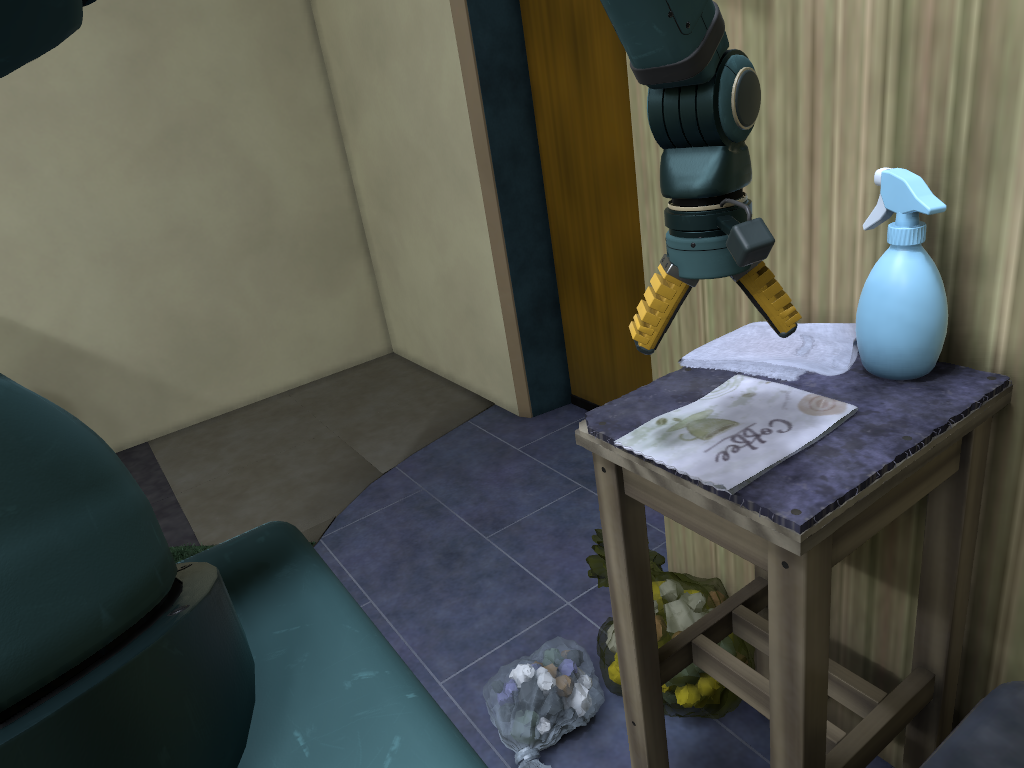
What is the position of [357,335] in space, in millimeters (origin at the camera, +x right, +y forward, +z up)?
(-616, 2857, 193)

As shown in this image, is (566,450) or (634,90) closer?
(634,90)

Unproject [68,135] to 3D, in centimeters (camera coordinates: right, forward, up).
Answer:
(-133.9, 216.2, 75.0)

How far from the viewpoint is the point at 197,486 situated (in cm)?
214.3

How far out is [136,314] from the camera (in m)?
2.39

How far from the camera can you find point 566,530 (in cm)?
166.9

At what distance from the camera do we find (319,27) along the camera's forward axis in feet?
8.06

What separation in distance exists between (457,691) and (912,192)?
1.06 m

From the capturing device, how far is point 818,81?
76.9 centimetres

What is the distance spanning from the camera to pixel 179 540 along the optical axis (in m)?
1.88

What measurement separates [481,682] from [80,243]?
1.89 metres

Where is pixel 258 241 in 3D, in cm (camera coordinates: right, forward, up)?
(-90.3, 255.1, 50.8)

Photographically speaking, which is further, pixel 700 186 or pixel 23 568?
pixel 700 186

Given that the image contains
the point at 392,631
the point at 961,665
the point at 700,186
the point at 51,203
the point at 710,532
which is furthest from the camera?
the point at 51,203

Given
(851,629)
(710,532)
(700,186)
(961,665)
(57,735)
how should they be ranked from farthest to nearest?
(851,629) → (961,665) → (710,532) → (700,186) → (57,735)

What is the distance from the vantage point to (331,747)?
18.9cm

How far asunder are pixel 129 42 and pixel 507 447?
1.69 metres

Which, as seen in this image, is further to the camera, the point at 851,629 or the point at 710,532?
the point at 851,629

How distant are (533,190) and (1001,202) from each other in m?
1.44

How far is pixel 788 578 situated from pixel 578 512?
1.14m

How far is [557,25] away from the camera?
5.692ft

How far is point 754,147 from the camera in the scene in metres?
0.86

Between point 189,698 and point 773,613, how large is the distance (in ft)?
1.84
